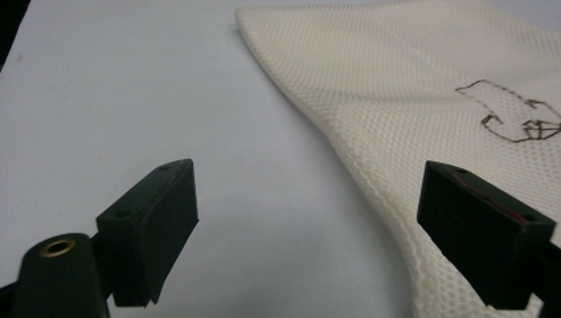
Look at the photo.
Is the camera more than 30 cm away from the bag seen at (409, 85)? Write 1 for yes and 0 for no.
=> 0
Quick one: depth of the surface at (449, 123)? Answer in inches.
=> It's about 7.9 in away.
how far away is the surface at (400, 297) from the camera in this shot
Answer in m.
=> Around 0.131 m.
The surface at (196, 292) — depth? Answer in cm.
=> The depth is 12.7 cm.
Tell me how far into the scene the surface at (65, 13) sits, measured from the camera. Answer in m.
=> 0.270 m or so.
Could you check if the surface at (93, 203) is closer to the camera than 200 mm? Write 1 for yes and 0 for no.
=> 1
